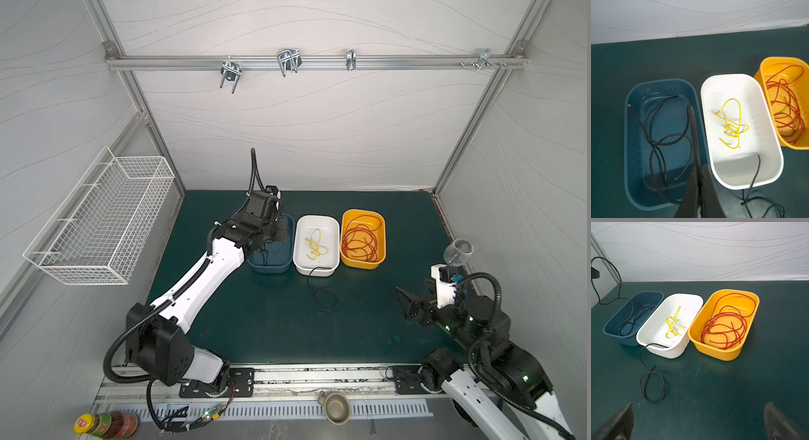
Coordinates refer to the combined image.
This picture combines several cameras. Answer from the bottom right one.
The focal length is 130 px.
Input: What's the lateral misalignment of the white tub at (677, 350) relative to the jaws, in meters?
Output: left 0.06 metres
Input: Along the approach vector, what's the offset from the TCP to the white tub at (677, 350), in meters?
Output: approx. 0.27 metres
